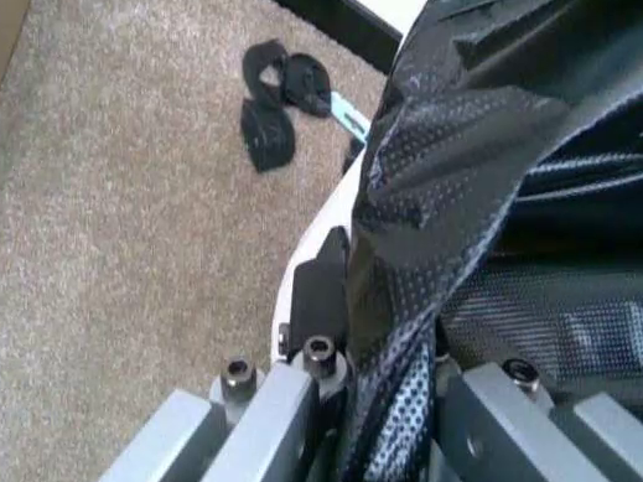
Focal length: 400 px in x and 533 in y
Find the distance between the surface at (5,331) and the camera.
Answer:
29.3 centimeters
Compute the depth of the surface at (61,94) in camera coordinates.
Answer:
34.4 centimeters
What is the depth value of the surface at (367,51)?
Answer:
52.5 centimeters
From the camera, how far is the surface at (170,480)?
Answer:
6.7 centimeters
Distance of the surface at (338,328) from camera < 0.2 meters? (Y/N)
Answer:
Y
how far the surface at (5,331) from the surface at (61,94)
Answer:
15.5 centimeters
